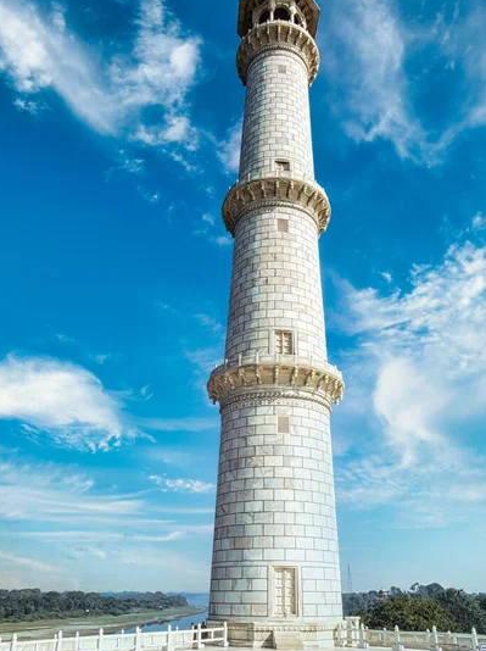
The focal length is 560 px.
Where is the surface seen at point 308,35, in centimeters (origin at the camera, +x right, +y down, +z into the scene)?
(451, -1983, 3750)

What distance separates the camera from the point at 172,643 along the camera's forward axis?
21.4 m

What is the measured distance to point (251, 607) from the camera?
75.4 ft

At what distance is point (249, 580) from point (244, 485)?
385 centimetres

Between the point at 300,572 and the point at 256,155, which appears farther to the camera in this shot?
the point at 256,155

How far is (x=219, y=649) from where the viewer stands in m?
21.9

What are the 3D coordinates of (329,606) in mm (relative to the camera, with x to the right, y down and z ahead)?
(3687, 11939, 23851)

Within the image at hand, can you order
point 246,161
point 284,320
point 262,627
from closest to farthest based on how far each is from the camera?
1. point 262,627
2. point 284,320
3. point 246,161

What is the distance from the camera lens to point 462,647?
2214 cm

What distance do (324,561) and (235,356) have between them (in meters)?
10.4

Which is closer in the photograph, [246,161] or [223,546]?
[223,546]

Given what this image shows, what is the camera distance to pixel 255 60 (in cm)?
3765

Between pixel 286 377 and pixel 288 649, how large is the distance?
1122 cm

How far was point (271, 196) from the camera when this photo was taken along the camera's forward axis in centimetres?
3137

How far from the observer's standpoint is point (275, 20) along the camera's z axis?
38141 millimetres

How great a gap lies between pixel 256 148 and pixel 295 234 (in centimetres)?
661

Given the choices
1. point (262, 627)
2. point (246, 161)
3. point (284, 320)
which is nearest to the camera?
point (262, 627)

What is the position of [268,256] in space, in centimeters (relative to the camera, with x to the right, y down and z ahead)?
(139, -373, 2993)

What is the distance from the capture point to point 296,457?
25.4m

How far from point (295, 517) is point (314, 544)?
1.46 metres

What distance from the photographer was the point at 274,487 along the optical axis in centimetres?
2466

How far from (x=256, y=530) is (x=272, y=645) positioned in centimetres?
427

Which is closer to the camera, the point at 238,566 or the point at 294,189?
the point at 238,566
